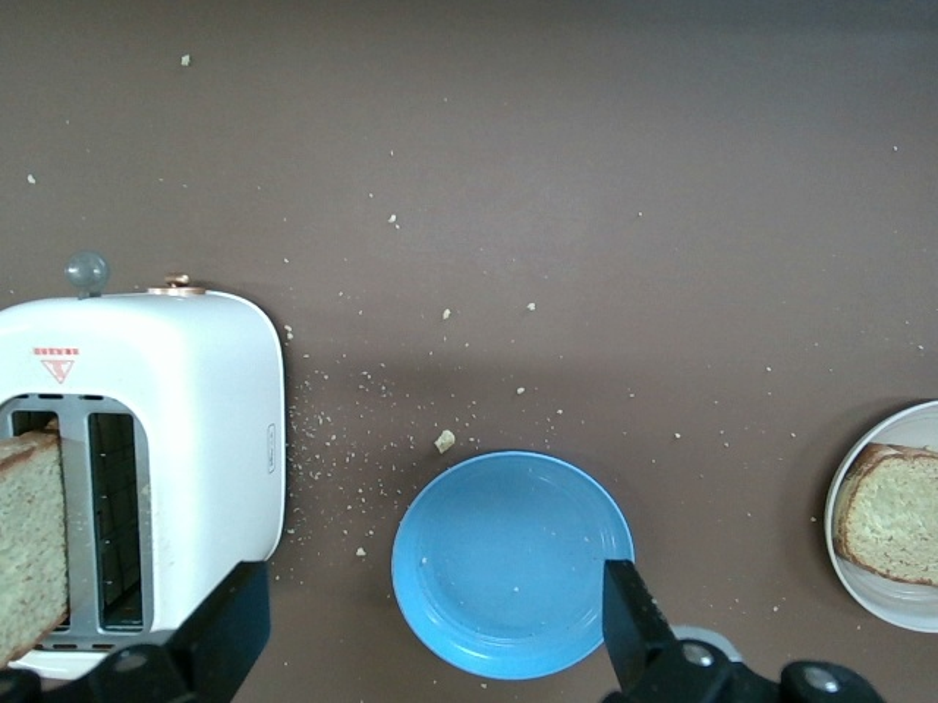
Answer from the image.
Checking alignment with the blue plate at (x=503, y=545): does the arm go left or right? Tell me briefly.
It's right for the blue plate at (x=503, y=545).
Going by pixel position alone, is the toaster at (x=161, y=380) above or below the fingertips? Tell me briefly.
In the photo, the toaster at (x=161, y=380) is above the fingertips.
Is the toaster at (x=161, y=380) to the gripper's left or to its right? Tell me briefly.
My answer: left.
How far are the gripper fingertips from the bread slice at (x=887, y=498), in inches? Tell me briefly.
17.5 inches away.
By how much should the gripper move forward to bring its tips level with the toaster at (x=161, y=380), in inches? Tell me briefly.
Approximately 5.7 inches.
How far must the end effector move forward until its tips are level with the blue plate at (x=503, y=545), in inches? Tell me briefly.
Looks like 11.9 inches.
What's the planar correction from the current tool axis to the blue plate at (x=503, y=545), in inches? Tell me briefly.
Go 1.4 inches right and 4.8 inches down.
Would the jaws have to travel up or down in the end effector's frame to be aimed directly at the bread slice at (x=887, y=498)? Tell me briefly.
It's down.
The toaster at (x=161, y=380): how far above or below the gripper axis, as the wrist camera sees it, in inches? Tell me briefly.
It's 1.5 inches up.
